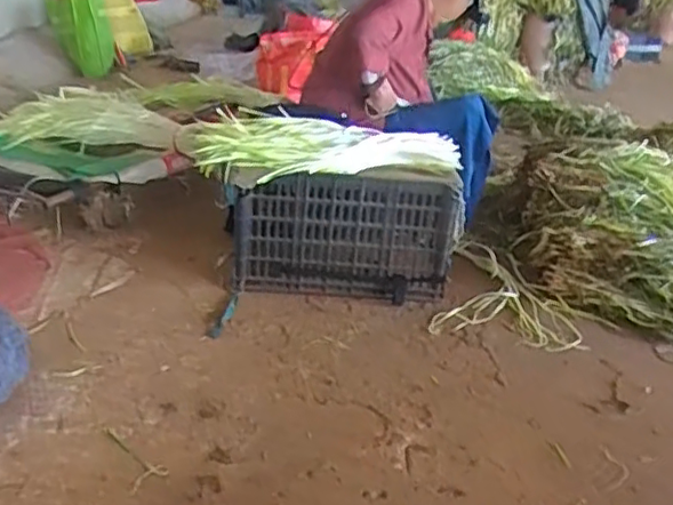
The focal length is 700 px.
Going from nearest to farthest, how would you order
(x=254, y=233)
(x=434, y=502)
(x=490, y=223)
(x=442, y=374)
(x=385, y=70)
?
(x=434, y=502)
(x=442, y=374)
(x=254, y=233)
(x=385, y=70)
(x=490, y=223)

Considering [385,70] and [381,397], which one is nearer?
[381,397]

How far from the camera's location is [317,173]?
5.205 feet

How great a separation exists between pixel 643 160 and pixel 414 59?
2.539ft

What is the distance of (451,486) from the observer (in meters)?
1.114

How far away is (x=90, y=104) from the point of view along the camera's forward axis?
1.823m

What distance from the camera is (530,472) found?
45.02 inches

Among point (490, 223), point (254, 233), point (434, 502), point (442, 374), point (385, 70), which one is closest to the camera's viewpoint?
point (434, 502)

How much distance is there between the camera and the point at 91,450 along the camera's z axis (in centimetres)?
112.6

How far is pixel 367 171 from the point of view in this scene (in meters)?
1.627

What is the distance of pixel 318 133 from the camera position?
161.3 centimetres

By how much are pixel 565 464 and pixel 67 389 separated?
0.871m

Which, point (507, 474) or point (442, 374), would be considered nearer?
point (507, 474)

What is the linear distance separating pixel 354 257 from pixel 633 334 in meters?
0.661

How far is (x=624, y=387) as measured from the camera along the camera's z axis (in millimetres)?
1394

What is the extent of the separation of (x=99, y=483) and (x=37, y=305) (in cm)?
59.6

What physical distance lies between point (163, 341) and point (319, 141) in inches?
22.14

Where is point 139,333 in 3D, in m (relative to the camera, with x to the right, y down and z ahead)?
(-0.408, 0.167, 1.460)

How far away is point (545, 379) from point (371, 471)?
0.467 meters

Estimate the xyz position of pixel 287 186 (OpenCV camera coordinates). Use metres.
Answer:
(-0.110, -0.147, 1.573)

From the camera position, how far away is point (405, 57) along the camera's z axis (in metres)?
1.925

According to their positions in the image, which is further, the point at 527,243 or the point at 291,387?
the point at 527,243

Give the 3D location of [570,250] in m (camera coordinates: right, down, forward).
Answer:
(0.595, -0.004, 1.788)
